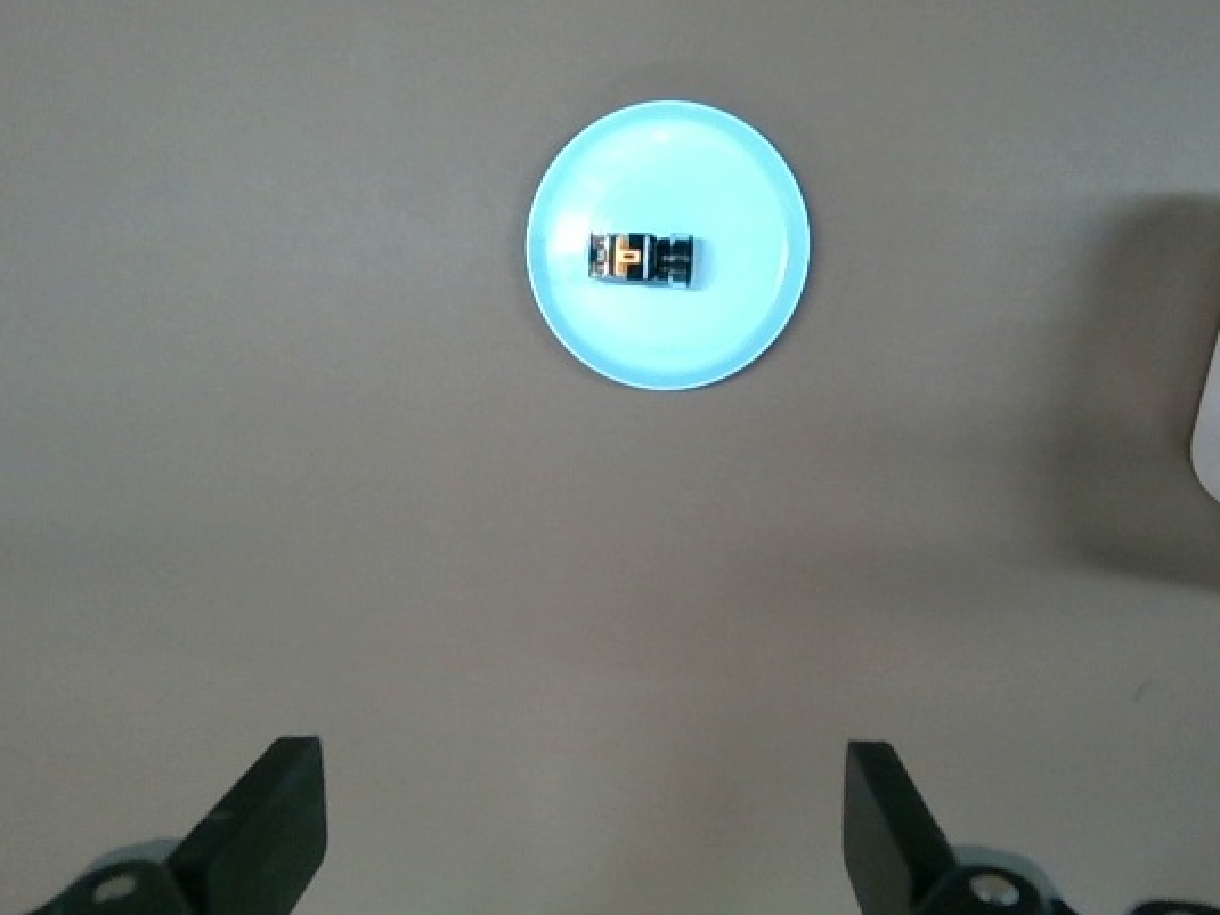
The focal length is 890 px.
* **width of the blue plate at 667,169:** 0.185 metres
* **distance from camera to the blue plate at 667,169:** 0.581 metres
